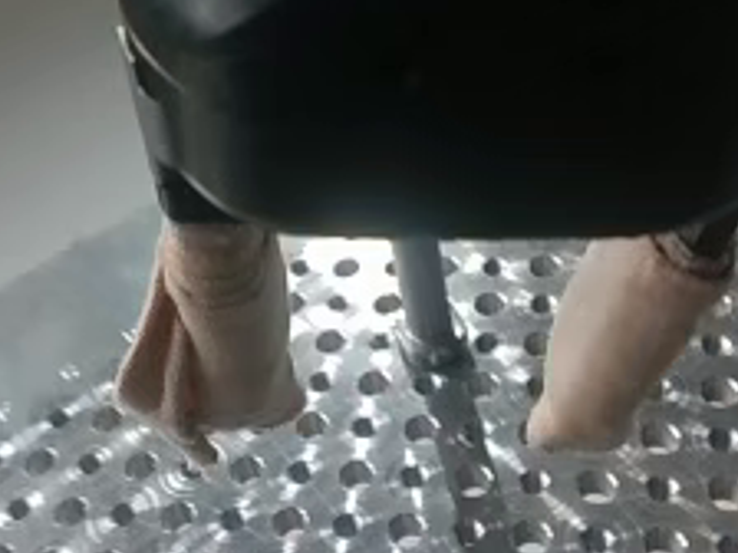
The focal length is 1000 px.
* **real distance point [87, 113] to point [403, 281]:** 147 centimeters
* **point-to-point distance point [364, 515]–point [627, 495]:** 6 centimeters
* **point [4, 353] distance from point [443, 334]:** 13 centimeters
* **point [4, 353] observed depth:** 29 centimeters
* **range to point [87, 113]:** 162 centimeters
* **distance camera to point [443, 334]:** 26 centimeters
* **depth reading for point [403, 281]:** 24 centimeters
